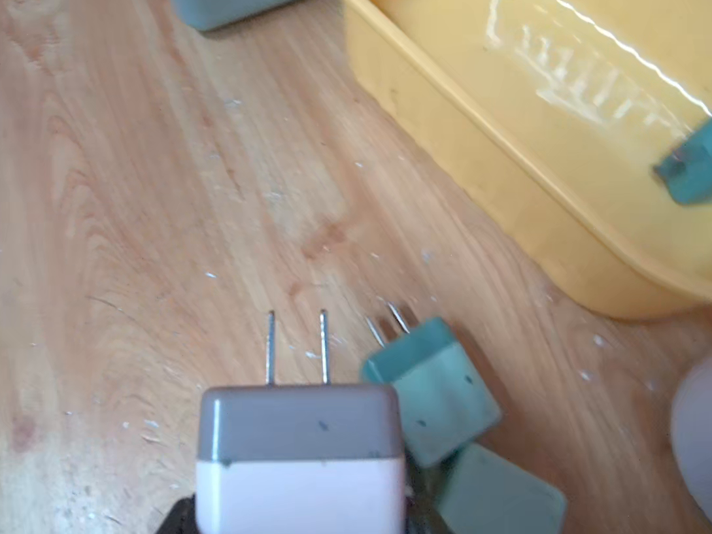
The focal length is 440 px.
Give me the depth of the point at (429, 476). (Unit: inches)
Roughly 7.1 in
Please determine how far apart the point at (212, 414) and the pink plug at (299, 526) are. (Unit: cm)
Roughly 2.5 cm
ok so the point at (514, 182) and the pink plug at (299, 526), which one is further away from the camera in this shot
The point at (514, 182)
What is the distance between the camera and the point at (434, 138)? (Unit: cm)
Roughly 23.0 cm
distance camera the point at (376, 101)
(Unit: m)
Roughly 0.258 m
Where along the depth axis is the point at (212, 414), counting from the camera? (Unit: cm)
Roughly 8.2 cm
